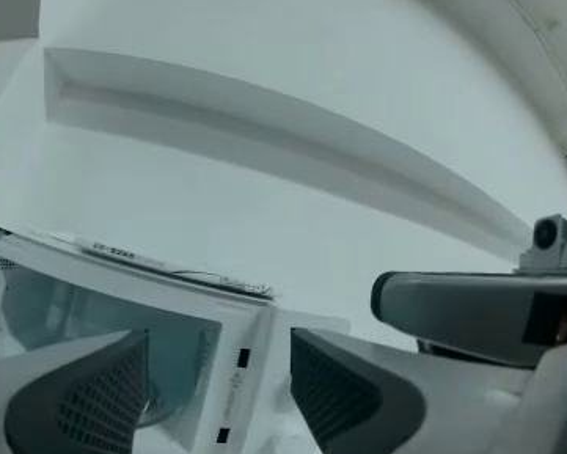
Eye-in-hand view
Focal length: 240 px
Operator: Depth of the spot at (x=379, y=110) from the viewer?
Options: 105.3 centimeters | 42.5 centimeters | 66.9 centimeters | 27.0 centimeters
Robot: 66.9 centimeters
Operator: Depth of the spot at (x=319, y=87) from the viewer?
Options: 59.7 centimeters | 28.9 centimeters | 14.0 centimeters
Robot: 59.7 centimeters
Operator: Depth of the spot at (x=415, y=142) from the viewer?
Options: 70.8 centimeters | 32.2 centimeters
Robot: 70.8 centimeters
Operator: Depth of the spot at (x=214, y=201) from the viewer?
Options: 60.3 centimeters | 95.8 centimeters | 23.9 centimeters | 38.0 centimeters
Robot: 60.3 centimeters
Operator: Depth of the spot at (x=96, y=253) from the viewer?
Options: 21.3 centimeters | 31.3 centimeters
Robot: 21.3 centimeters
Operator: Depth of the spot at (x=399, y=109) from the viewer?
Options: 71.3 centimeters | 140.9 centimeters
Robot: 71.3 centimeters
